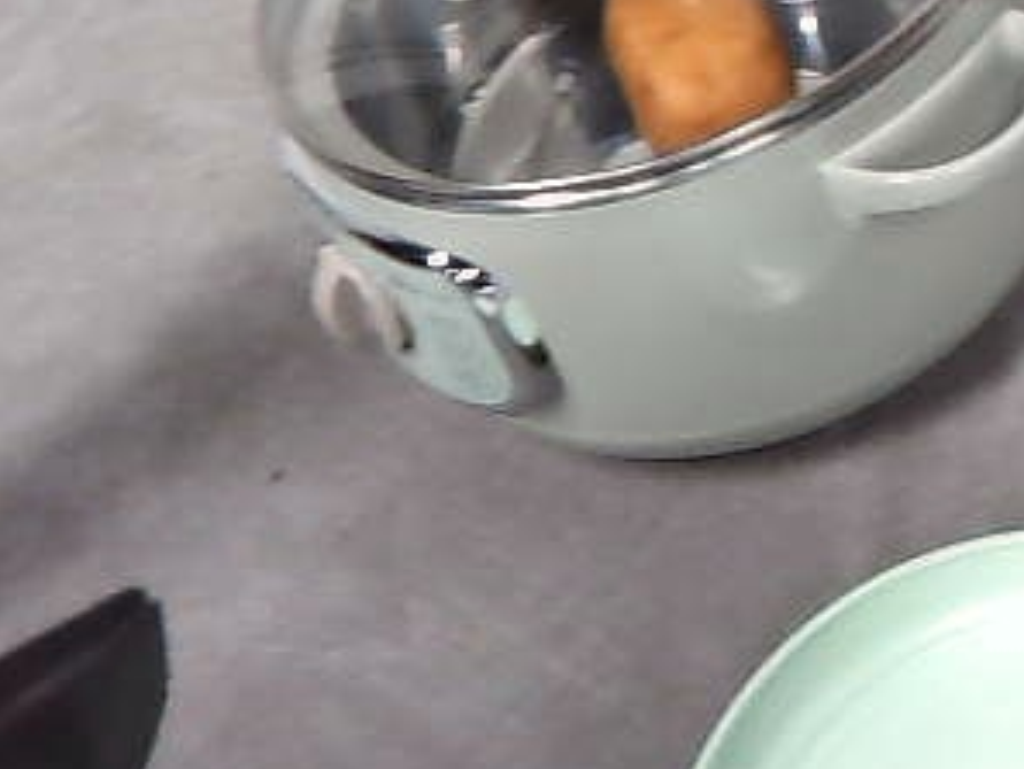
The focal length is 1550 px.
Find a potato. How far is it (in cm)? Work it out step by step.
Pixel: (698, 53)
Edge pixels: (618, 75), (772, 14)
Size in pixels = √((772 - 618)² + (75 - 14)²) = 166 px
Physical size ≈ 5.3 cm
Distance = focal length × physical size / size in pixels = 1550 × 5.3 / 166 = 49.5 cm
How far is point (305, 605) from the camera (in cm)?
50.6
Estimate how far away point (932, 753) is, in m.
0.406
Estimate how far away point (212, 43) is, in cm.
73.8
